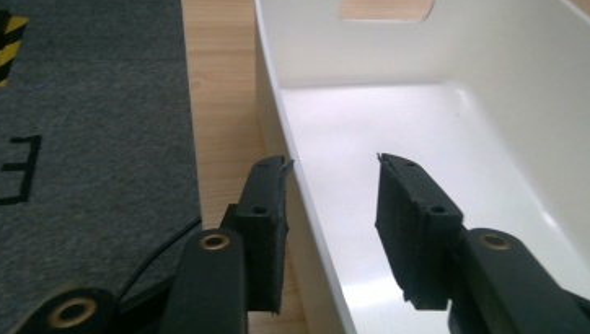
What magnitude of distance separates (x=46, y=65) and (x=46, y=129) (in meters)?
0.252

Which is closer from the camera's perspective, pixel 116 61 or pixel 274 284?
pixel 274 284

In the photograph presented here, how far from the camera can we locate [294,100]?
0.253m

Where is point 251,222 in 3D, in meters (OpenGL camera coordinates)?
(-0.009, -0.011, -0.073)

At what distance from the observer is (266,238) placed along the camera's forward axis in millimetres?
74

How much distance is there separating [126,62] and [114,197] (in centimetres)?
48.6

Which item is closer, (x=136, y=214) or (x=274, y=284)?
(x=274, y=284)

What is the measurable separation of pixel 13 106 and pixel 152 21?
517 millimetres

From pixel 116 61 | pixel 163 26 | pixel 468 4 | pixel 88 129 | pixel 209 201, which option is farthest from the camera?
pixel 163 26

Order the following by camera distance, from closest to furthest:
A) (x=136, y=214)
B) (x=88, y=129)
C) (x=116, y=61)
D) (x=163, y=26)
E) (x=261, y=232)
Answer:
(x=261, y=232) → (x=136, y=214) → (x=88, y=129) → (x=116, y=61) → (x=163, y=26)

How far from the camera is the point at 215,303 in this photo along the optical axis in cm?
5.4

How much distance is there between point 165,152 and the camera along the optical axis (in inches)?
37.53

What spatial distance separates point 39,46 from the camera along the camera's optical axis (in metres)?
1.088

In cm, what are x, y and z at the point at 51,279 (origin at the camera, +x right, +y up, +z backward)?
(-50.5, -23.3, -73.2)

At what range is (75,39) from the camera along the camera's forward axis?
112.7cm

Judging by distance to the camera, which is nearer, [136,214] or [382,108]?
[382,108]

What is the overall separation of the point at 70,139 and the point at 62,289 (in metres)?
0.395

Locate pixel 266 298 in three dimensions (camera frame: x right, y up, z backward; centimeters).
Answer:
(-0.6, -2.9, -7.7)

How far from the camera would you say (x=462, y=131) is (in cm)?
25.3

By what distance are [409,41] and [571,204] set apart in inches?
5.79

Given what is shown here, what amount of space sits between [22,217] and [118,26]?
71.2 cm

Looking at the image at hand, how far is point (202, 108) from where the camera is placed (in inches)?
9.76

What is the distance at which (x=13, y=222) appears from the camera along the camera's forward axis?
0.782 m
